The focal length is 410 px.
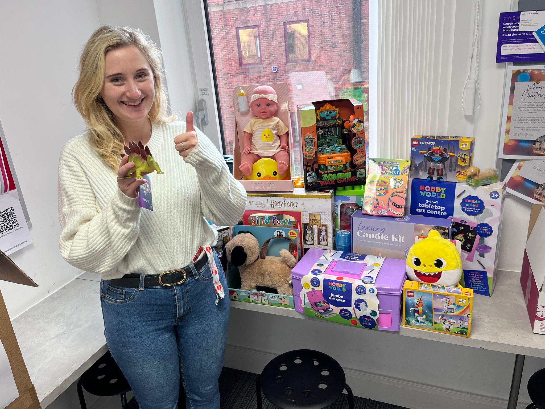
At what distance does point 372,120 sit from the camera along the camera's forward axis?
1.74 meters

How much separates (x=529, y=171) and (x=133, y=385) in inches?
60.7

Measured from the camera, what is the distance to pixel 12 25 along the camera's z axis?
153 centimetres

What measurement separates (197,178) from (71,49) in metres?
1.04

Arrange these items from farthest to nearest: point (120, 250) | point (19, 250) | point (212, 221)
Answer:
point (19, 250) → point (212, 221) → point (120, 250)

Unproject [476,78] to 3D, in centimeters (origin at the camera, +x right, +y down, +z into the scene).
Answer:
(73, -45, 145)

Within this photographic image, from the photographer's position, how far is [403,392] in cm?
189

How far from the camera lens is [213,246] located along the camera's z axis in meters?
1.66

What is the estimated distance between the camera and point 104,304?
125 cm

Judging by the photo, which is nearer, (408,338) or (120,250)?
(120,250)

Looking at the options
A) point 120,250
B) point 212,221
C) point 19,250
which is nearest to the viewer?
point 120,250

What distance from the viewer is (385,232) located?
1.51m

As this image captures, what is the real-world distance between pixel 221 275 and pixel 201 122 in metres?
1.00

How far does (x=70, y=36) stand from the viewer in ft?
5.90

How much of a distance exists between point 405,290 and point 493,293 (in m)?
0.42

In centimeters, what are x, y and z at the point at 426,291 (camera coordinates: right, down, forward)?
(47, 27, 125)

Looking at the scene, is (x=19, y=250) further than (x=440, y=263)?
Yes

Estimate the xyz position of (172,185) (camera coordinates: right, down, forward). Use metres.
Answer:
(-0.30, -0.06, 1.24)

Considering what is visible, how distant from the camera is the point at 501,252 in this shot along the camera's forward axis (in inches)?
62.4

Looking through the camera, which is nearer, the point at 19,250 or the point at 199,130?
the point at 199,130

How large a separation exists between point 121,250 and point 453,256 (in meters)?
1.00

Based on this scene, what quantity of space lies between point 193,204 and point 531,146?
3.92 ft

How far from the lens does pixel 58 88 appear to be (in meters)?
1.73
